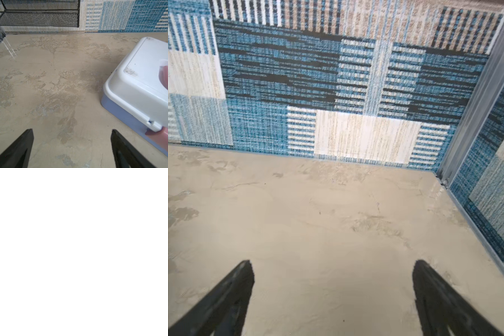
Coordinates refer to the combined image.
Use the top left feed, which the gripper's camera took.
**alignment move for the white lid at pixel (153, 58)? In cm, please.**
Right: 14.7 cm, up: 4.7 cm.

**What is the projected distance from the fingertips to the white lid at pixel (153, 58) along the approach direction? In cm, please.**
10.2 cm.

